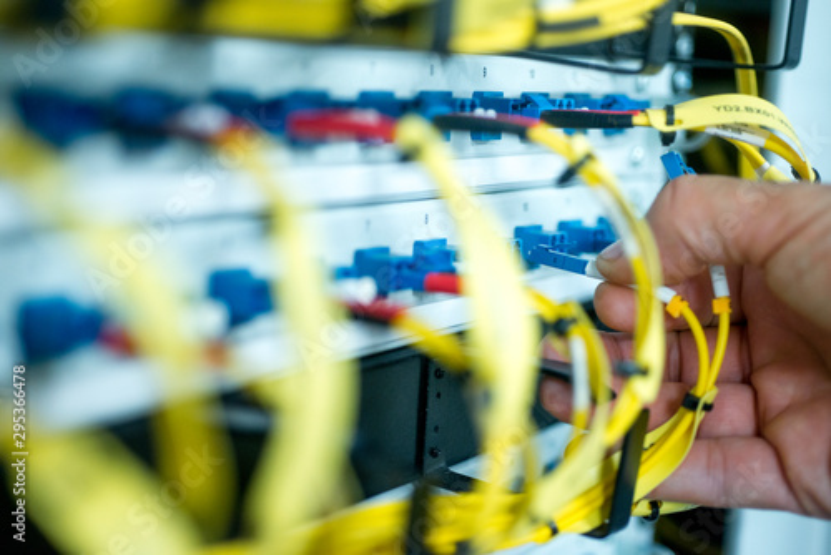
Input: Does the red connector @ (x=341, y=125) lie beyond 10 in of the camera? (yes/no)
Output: Yes
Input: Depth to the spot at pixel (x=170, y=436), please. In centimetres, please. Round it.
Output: 53 cm
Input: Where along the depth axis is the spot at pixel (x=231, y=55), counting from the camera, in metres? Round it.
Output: 0.52 m
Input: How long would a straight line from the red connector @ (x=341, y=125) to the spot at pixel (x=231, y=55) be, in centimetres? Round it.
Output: 6 cm
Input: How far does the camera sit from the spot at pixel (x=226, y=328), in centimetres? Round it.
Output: 52 cm
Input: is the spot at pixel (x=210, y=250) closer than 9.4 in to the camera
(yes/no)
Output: No
